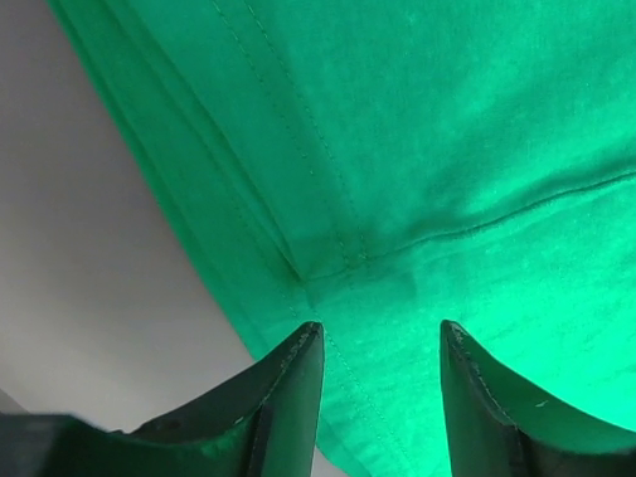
How far must the end effector move forward until its tips are level with the green fabric at column 523, row 155? In cm, please. 2.8
The green fabric at column 523, row 155, relative to the gripper: left side or right side? right
